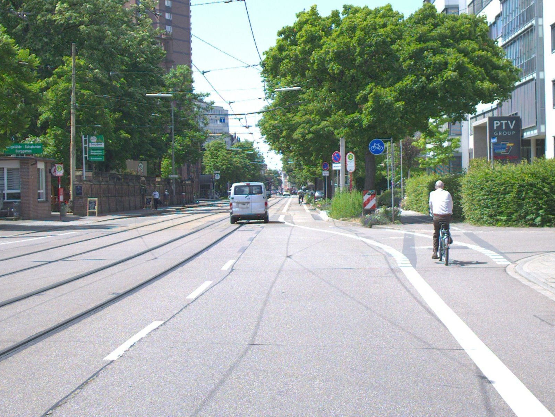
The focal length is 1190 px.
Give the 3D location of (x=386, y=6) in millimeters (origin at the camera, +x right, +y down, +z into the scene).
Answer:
(4614, -8475, 50279)

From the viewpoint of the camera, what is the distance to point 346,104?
47532 millimetres

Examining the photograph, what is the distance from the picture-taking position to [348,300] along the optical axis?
16503 mm

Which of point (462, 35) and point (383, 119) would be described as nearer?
point (383, 119)

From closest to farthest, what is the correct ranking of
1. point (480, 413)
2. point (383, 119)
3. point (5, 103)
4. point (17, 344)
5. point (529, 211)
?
point (480, 413)
point (17, 344)
point (529, 211)
point (383, 119)
point (5, 103)

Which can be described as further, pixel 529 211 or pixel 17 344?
pixel 529 211

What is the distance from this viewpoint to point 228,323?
44.3 ft

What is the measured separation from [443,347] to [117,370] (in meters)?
3.47

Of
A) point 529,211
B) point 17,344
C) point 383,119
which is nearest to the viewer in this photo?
point 17,344

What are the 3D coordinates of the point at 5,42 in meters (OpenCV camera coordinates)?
(-11.96, -7.24, 52.08)

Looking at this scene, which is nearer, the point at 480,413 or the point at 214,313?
the point at 480,413

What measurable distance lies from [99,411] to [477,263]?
16.0 meters

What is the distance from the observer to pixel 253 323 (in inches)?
534

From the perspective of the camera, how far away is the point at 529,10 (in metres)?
74.1

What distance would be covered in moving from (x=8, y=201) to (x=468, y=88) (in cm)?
2822

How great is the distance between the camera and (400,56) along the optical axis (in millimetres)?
55052

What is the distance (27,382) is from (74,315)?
16.4ft

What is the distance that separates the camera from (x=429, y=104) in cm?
4577

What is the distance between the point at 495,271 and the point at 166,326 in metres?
9.96

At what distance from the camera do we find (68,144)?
260ft

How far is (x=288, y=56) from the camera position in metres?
51.9

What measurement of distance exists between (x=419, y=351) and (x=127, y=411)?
3.96m

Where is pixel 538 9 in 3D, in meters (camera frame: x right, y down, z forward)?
(15.54, -11.73, 70.92)
